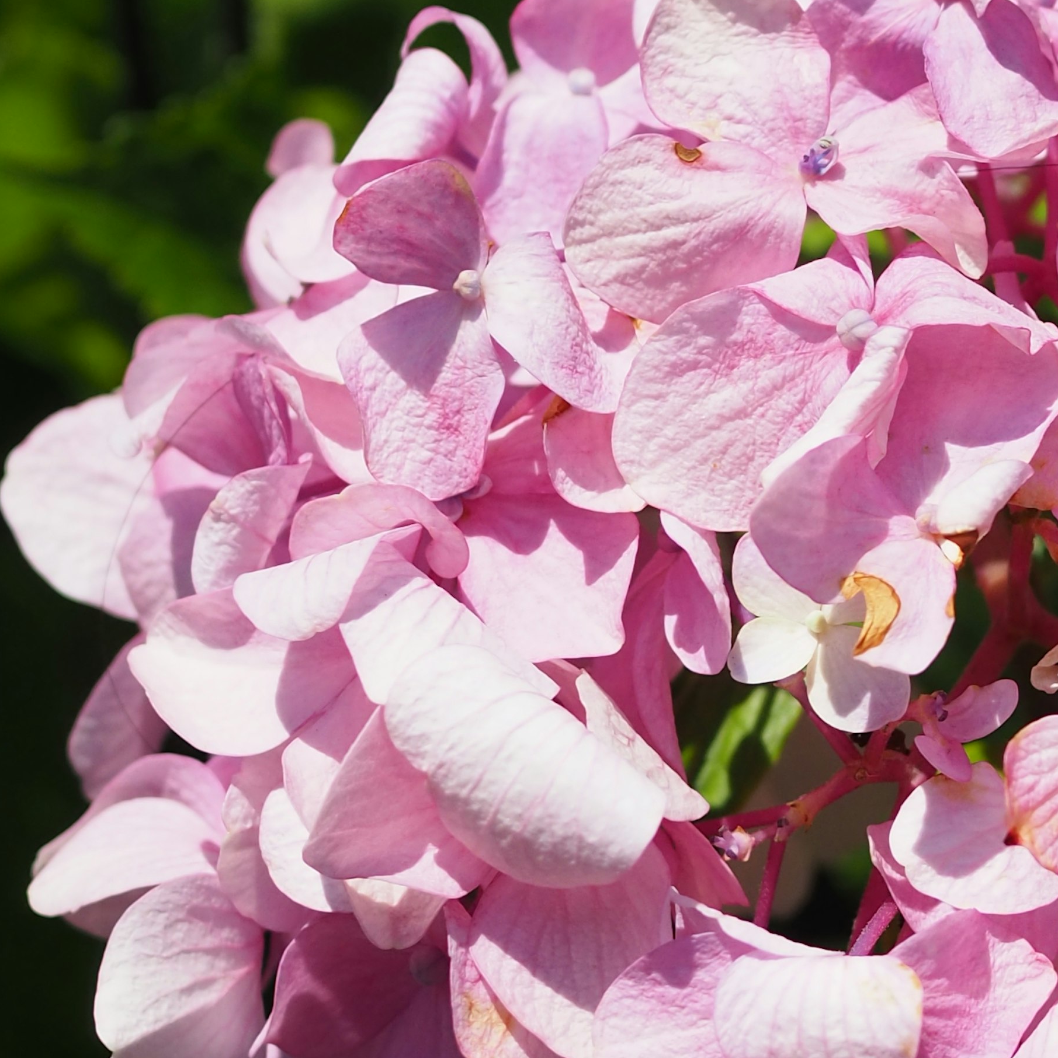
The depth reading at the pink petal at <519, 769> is 36 cm.
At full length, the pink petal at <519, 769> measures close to 2 cm.
